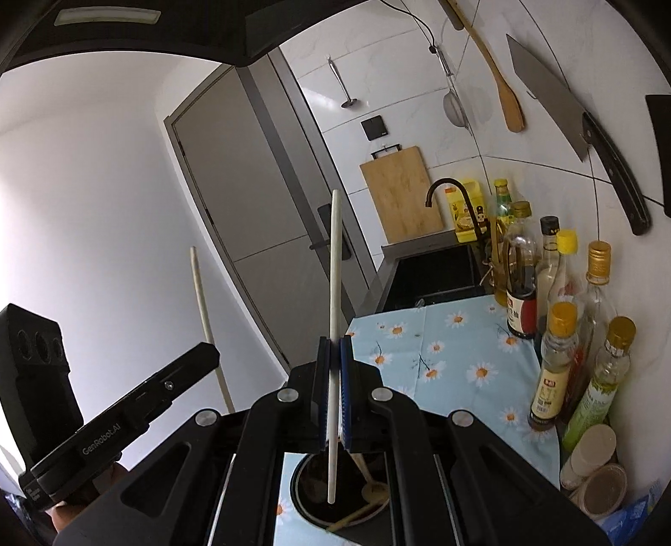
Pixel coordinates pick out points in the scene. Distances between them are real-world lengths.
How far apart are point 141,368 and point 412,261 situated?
139.9cm

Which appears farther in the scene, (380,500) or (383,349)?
(383,349)

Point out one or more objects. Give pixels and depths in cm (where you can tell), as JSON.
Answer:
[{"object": "daisy-print cloth", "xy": [446, 347], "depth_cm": 50.2}, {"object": "wooden spoon", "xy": [371, 487], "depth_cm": 23.5}, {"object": "cutting board", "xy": [399, 194], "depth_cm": 101.7}, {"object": "cleaver", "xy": [565, 112]}]

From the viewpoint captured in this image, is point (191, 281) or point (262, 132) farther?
point (191, 281)

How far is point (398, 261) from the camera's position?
3.465 feet

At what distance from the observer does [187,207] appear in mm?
1436

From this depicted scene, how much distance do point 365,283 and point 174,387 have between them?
121.1 centimetres

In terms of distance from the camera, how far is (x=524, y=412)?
0.277 metres

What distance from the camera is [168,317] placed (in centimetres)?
120.3

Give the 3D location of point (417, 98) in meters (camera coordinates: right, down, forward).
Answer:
(0.319, -0.680, 0.819)

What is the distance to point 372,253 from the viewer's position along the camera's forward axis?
1211 millimetres

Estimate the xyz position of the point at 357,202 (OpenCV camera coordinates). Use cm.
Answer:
(9.7, -31.0, 111.7)

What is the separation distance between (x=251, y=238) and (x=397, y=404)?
1465mm

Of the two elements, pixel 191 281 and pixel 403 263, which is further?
pixel 191 281

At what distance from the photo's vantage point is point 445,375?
43.3 centimetres

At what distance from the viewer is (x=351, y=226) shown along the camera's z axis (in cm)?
118.9

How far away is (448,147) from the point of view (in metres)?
0.872

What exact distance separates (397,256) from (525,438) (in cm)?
91.2
